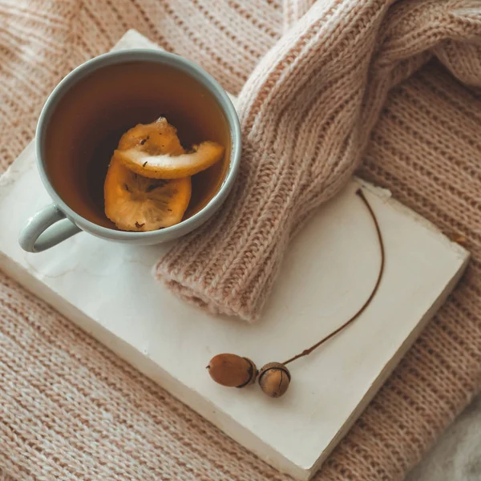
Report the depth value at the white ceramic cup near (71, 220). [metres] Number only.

0.438

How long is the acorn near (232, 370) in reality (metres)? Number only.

0.026

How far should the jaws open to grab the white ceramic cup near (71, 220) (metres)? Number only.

0.095

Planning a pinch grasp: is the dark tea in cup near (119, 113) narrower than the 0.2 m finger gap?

yes

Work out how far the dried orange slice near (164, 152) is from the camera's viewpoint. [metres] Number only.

0.462

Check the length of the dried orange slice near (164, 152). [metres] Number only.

0.051

